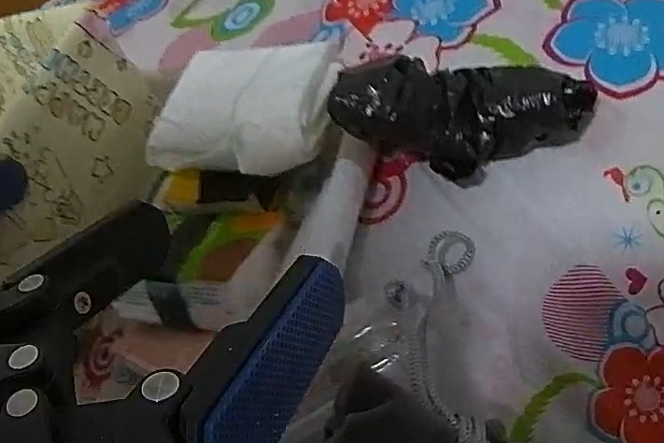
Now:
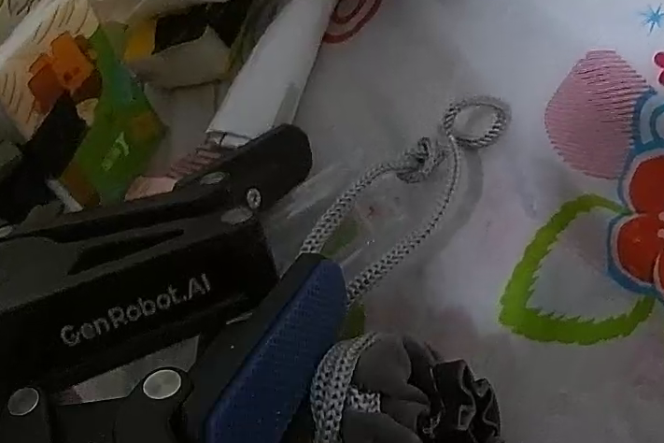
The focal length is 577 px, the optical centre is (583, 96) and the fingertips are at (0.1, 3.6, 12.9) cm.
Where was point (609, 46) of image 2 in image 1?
[591, 260]
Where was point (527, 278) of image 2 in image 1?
[526, 428]
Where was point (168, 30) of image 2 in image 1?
[212, 185]
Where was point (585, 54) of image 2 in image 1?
[573, 266]
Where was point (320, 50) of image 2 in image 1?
[357, 230]
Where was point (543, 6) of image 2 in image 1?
[541, 220]
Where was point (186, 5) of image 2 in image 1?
[238, 171]
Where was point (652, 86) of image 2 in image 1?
[623, 295]
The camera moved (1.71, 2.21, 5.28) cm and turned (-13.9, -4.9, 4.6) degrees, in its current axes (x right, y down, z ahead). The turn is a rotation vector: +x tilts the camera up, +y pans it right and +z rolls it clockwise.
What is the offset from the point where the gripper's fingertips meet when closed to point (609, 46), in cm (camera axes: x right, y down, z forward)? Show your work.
In image 1: (591, 260)
Lens distortion: too large to triangulate
Estimated depth ≈ 16.3 cm
Right of the camera = (x − centre x) × depth ÷ focal length = (609 − 583) × 16.3 ÷ 577 = 0.7 cm
Down from the camera = (y − centre y) × depth ÷ focal length = (46 − 96) × 16.3 ÷ 577 = -1.4 cm
Offset = (right, down, depth) − fingertips = (0.7, -1.4, 16.3) − (0.1, 3.6, 12.9) = (0.6, -5.0, 3.4) cm
Would closing now pinch that exact spot? no
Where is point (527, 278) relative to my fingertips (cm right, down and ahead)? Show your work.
In image 1: (526, 428)
Lens distortion: significant, but it mostly cancels in the depth
Without the rotation = (526, 428) rotated by (13.9, 4.9, -4.6) degrees = (598, 262)
Parallax in x = 598 − 527 = 71 px
Pixels from centre = 598 − 583 = 15 px
Depth = (focal length × move right − pixels from centre × move ahead) ÷ parallax = (577 × 1.71 − 15 × 5.28) ÷ 71 = (986.67 − 79.2) ÷ 71 = 907.47 ÷ 71 = 12.8 cm
Right of the camera ≈ -1.3 cm
Down from the camera ≈ 4.2 cm
Offset = (right, down, depth) − fingertips = (-1.3, 4.2, 12.8) − (0.1, 3.6, 12.9) = (-1.4, 0.6, -0.1) cm
Would closing now pinch that exact spot? yes
